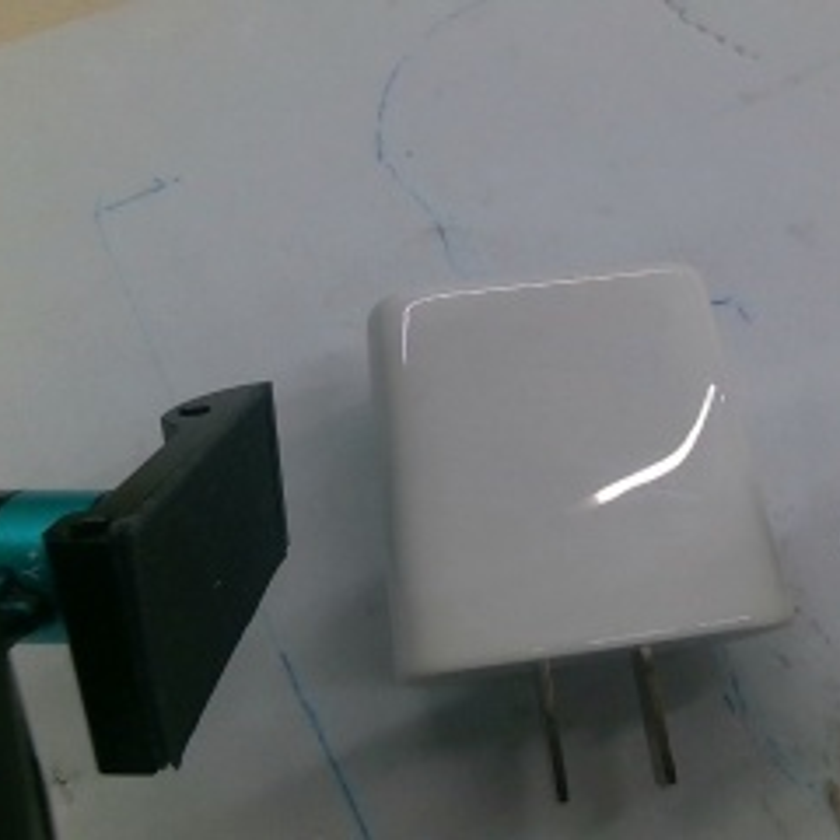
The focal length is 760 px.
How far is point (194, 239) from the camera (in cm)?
13.5
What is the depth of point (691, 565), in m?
0.090
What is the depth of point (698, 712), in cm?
10.8
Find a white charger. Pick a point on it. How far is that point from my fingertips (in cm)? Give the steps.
Where the fingertips would meet: at (565, 470), depth ≈ 11.4 cm
White charger: at (586, 547), depth ≈ 9.0 cm
Forward = object depth - fingertip depth = 9.0 - 11.4 = -2.4 cm
Right of the fingertips ≈ 0.1 cm
Down from the fingertips ≈ 0.8 cm
Distance = sqrt(forward^2 + right^2 + down^2) = sqrt((-2.4)^2 + 0.1^2 + 0.8^2) = 2.5 cm
